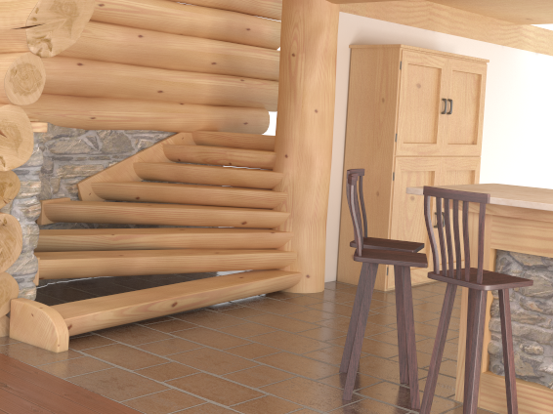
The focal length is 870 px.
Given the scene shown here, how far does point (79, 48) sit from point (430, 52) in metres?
3.51

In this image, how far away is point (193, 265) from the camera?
24.3ft

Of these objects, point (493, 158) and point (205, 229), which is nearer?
point (205, 229)

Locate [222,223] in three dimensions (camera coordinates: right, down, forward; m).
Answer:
(-0.51, 0.15, 8.07)

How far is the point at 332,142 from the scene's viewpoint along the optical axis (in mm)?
8357

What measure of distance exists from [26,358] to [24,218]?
106 centimetres

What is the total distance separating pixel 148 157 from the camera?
8541 millimetres

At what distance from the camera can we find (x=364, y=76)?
8.66m

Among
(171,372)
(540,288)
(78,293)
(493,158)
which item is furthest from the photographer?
(493,158)

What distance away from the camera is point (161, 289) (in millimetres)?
7010

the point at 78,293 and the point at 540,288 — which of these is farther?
the point at 78,293

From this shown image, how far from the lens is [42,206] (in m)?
7.47

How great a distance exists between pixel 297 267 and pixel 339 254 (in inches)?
33.7

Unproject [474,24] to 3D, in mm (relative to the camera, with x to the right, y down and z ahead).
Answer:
(2416, -2234, 10693)

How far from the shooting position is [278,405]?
505 centimetres

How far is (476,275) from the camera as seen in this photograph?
4.76 m

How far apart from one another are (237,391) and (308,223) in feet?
10.5

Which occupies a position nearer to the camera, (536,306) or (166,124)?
(536,306)

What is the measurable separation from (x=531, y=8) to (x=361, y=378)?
597 centimetres

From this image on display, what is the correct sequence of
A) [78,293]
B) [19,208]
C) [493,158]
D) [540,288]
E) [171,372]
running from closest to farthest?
[540,288] < [171,372] < [19,208] < [78,293] < [493,158]

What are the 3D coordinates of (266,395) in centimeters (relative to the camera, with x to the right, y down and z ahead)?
(-7, 111, 520)

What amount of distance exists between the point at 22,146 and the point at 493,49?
7141 millimetres

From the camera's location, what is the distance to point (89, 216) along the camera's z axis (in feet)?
25.1
